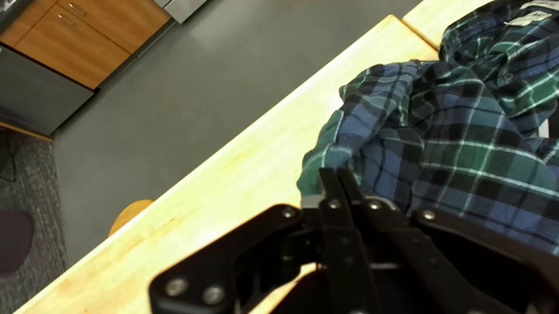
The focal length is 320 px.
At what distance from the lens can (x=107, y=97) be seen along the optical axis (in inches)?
118.63

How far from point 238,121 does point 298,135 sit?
1546mm

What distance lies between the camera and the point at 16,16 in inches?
85.84

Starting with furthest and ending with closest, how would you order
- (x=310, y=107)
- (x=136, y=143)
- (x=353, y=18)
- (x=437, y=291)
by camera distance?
(x=136, y=143)
(x=353, y=18)
(x=310, y=107)
(x=437, y=291)

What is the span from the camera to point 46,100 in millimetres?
2783

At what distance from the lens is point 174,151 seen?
94.47 inches

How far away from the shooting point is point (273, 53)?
7.254 ft

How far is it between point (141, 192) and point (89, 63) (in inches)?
47.13

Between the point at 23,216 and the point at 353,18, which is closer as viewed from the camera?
the point at 353,18

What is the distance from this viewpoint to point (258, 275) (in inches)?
4.10

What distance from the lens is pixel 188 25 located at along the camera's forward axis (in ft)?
9.04

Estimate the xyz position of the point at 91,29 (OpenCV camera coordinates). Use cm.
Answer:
(-143.8, -98.4, 245.3)

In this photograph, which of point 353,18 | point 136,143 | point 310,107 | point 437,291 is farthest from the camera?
point 136,143

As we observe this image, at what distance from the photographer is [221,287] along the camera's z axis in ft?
0.28

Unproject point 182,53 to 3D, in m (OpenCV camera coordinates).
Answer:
(-0.811, -0.869, 2.674)

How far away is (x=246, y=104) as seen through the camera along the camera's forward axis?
86.20 inches

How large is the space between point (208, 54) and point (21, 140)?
2.58 meters

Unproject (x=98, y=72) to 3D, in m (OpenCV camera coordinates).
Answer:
(-1.566, -0.738, 2.773)

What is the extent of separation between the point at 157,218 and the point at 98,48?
7.829 ft

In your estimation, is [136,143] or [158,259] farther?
[136,143]

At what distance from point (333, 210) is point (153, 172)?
2.51 meters

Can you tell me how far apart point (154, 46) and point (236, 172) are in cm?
262.4
